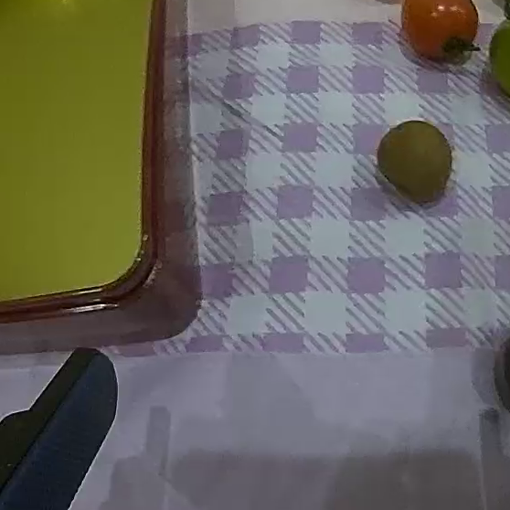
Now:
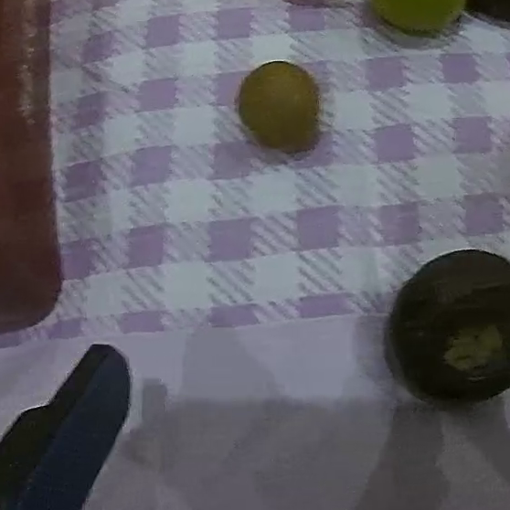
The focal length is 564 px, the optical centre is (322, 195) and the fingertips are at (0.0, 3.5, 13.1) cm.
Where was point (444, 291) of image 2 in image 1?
out of view
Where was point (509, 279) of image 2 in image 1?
out of view
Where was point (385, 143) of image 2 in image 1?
[501, 201]
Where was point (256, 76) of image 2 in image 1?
[399, 132]
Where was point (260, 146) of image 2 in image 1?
[395, 194]
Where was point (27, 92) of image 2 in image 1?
[178, 120]
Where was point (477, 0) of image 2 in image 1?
out of view
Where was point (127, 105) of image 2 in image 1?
[270, 144]
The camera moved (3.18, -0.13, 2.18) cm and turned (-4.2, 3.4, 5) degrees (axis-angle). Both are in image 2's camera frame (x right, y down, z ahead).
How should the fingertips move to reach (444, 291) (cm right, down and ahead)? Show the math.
Same point in image 1: out of view, so can't triangulate
Depth ≈ 13.0 cm
Right of the camera = (x − centre x) × depth ÷ focal length = (444 − 322) × 13.0 ÷ 564 = 2.8 cm
Down from the camera = (y − centre y) × depth ÷ focal length = (291 − 195) × 13.0 ÷ 564 = 2.2 cm
Offset = (right, down, depth) − fingertips = (2.8, 2.2, 13.0) − (0.0, 3.5, 13.1) = (2.8, -1.3, -0.1) cm
Is that point where the fingertips would close? maybe
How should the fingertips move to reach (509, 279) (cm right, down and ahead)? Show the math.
Same point in image 1: out of view, so can't triangulate
Depth ≈ 13.3 cm
Right of the camera ≈ 4.6 cm
Down from the camera ≈ 2.1 cm
Offset = (right, down, depth) − fingertips = (4.6, 2.1, 13.3) − (0.0, 3.5, 13.1) = (4.6, -1.4, 0.2) cm
Is that point where the fingertips would close? maybe
